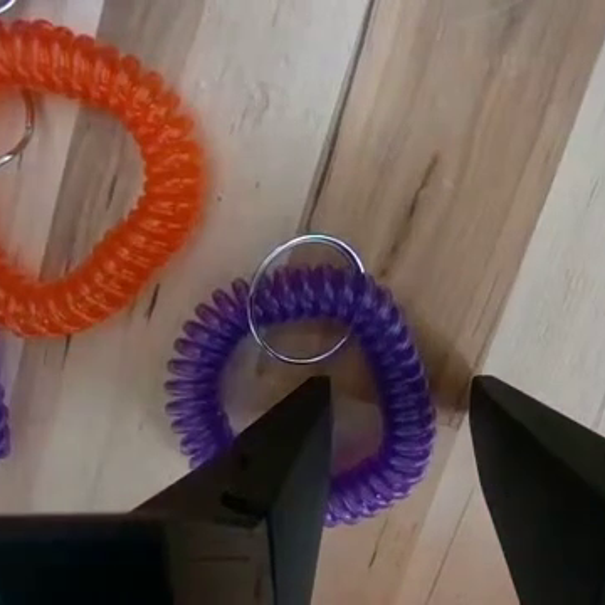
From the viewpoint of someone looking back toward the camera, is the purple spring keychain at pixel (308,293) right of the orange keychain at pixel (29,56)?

no

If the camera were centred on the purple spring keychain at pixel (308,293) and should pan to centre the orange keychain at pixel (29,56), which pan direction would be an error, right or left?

right

